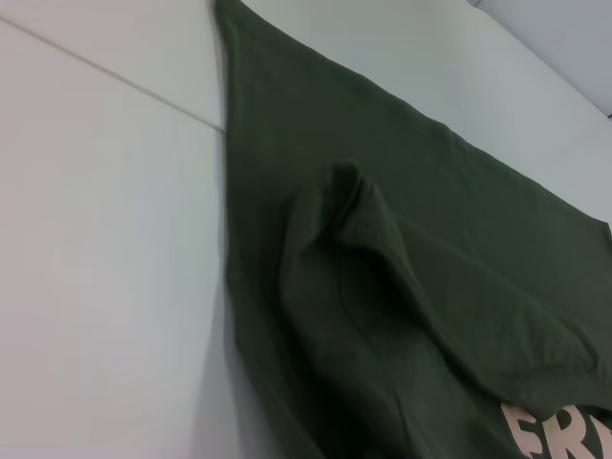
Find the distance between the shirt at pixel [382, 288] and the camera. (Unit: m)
0.320 m or so.
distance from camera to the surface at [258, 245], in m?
Depth: 0.294 m.
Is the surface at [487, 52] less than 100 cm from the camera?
yep
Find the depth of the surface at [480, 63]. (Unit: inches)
That's 28.8 in.
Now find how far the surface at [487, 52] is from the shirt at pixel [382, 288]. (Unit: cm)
I get 57.1 cm.
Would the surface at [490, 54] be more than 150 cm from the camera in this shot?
nope
